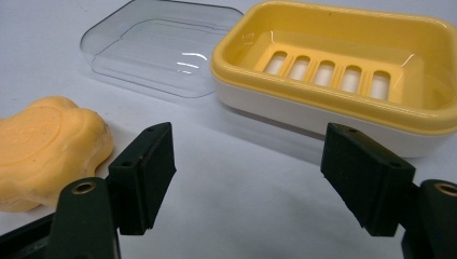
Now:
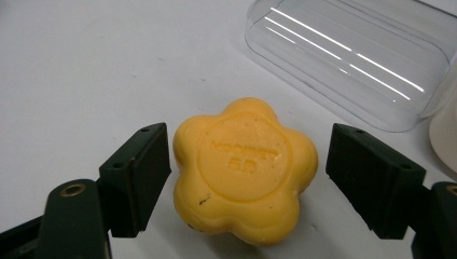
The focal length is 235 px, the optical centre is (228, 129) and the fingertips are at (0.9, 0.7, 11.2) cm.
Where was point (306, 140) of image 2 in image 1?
[83, 111]
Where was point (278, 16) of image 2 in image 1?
[121, 44]
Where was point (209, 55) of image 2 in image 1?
[58, 85]
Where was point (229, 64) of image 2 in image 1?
[73, 87]
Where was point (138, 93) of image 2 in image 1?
out of view
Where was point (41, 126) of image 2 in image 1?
out of view
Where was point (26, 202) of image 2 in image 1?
out of view
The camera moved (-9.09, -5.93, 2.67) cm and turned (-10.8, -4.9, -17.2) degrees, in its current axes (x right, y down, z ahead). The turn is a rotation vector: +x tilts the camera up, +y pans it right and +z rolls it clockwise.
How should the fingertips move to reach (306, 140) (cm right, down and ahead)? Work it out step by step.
In image 1: (83, 111)
Lens distortion: small
With the camera's turn undone = (83, 111) rotated by (10.8, 4.9, 17.2) degrees = (121, 28)
Parallax in x = 121 - 306 = -185 px
Pixels from centre = 121 - 228 = -107 px
Depth = (focal length · move right - pixels from centre · move ahead) / parallax = (235 · (-9.09) - (-107) · 2.67) / (-185) = (-2136.15 - (-285.69)) / (-185) = -1850.46 / (-185) = 10.0 cm
Right of the camera = (x - centre x) · depth / focal length = (306 - 228) · 10.0 / 235 = 3.3 cm
Down from the camera = (y - centre y) · depth / focal length = (140 - 129) · 10.0 / 235 = 0.5 cm
From the fingertips = (right, down, depth) - fingertips = (3.3, 0.5, 10.0) - (0.9, 0.7, 11.2) = (2.4, -0.2, -1.2) cm
Would the fingertips close on that exact spot? maybe
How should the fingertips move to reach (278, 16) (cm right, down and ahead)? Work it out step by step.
In image 1: (121, 44)
Lens distortion: small
With the camera's turn undone = (121, 44) rotated by (10.8, 4.9, 17.2) degrees = (173, -34)
Parallax in x = 173 - 278 = -105 px
Pixels from centre = 173 - 228 = -55 px
Depth = (focal length · move right - pixels from centre · move ahead) / parallax = (235 · (-9.09) - (-55) · 2.67) / (-105) = (-2136.15 - (-146.85)) / (-105) = -1989.3 / (-105) = 18.9 cm
Right of the camera = (x - centre x) · depth / focal length = (278 - 228) · 18.9 / 235 = 4.0 cm
Down from the camera = (y - centre y) · depth / focal length = (16 - 129) · 18.9 / 235 = -9.1 cm
From the fingertips = (right, down, depth) - fingertips = (4.0, -9.1, 18.9) - (0.9, 0.7, 11.2) = (3.1, -9.8, 7.7) cm
Would the fingertips close on that exact spot? no
